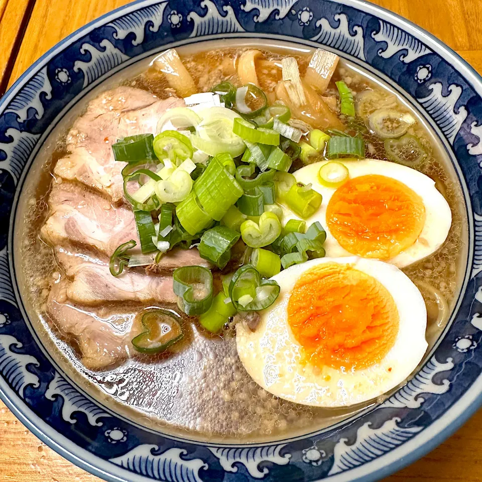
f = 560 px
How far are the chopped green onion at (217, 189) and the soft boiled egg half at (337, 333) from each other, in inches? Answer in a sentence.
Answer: distance from the chopped green onion at (217, 189) to the soft boiled egg half at (337, 333) is roughly 2.2 in
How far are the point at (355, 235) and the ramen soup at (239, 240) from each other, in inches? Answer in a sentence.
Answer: distance from the point at (355, 235) to the ramen soup at (239, 240) is roughly 1.5 in
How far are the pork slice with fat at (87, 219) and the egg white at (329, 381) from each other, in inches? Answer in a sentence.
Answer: distance from the pork slice with fat at (87, 219) to the egg white at (329, 381) is roughly 3.7 in
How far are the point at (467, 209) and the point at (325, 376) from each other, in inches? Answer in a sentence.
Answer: distance from the point at (467, 209) to the point at (325, 376) is roughly 3.0 in
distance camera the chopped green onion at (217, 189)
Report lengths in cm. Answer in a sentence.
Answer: In this image, the depth of the chopped green onion at (217, 189) is roughly 17.3 cm.
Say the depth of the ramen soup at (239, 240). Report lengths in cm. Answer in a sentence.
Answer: From the lens, the ramen soup at (239, 240) is about 18.6 cm away.
